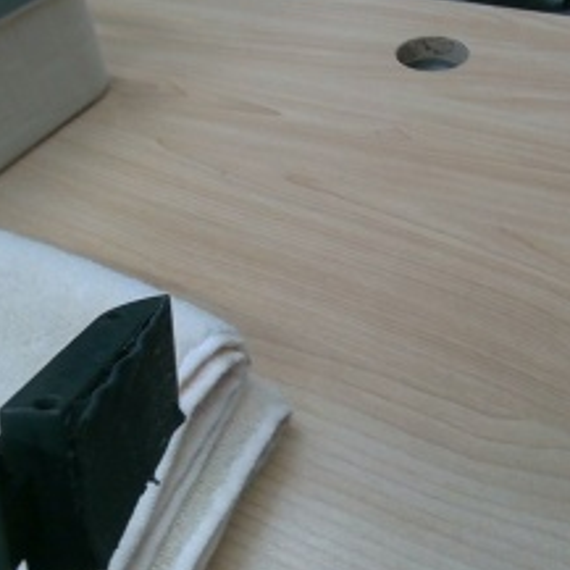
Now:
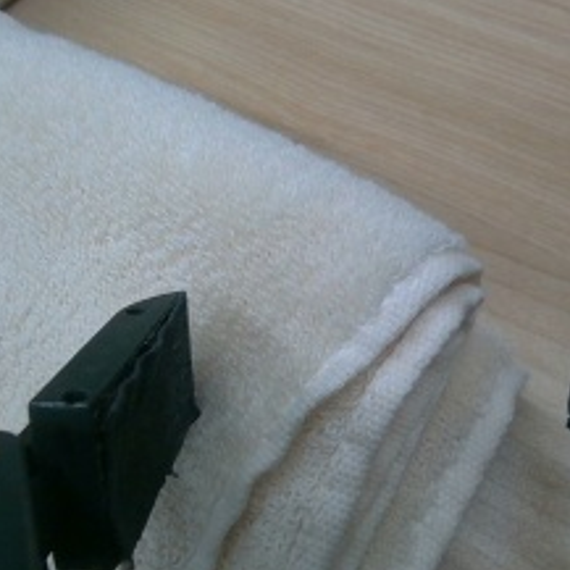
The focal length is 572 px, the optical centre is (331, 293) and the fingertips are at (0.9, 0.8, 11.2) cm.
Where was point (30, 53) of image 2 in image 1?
out of view
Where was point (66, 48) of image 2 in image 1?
[10, 237]
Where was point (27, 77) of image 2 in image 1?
out of view
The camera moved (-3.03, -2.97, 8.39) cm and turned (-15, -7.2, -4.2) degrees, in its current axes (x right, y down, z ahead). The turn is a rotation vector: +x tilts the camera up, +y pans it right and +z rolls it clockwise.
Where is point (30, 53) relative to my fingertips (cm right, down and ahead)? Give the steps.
Same point in image 1: out of view, so can't triangulate
Depth by eye ≈ 12.2 cm
Right of the camera = (x - centre x) · depth / focal length = (30 - 331) · 12.2 / 572 = -6.4 cm
Down from the camera = (y - centre y) · depth / focal length = (53 - 293) · 12.2 / 572 = -5.1 cm
From the fingertips = (right, down, depth) - fingertips = (-6.4, -5.1, 12.2) - (0.9, 0.8, 11.2) = (-7.3, -5.9, 1.0) cm
Is that point where the fingertips would close? no
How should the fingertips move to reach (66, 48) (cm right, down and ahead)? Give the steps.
Same point in image 1: (10, 237)
Lens distortion: small, but the parallax is too slight for a reliable depth
Depth by eye ≈ 12.3 cm
Right of the camera = (x - centre x) · depth / focal length = (66 - 331) · 12.3 / 572 = -5.7 cm
Down from the camera = (y - centre y) · depth / focal length = (48 - 293) · 12.3 / 572 = -5.3 cm
From the fingertips = (right, down, depth) - fingertips = (-5.7, -5.3, 12.3) - (0.9, 0.8, 11.2) = (-6.6, -6.1, 1.1) cm
Is that point where the fingertips would close? no
